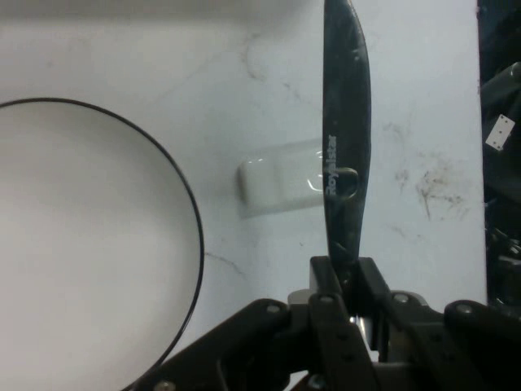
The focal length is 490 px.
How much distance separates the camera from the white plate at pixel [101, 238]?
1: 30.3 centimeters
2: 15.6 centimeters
1
